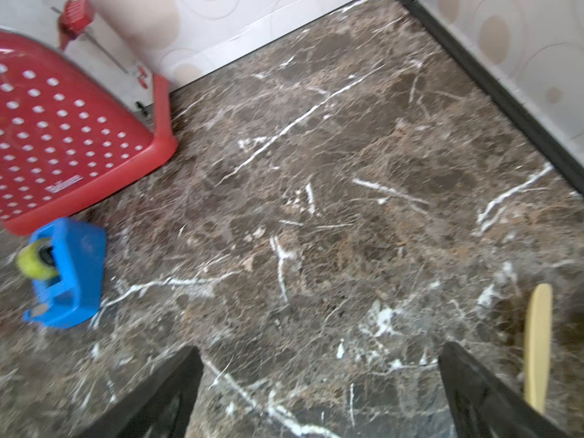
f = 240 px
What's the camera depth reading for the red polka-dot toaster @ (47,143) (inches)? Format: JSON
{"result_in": 10.9}
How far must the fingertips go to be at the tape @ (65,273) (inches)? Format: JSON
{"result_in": 13.9}
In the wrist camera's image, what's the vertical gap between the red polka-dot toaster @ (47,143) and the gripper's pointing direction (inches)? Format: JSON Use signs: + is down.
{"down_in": -1.3}
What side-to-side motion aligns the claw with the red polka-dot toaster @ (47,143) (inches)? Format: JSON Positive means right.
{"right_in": -12.3}
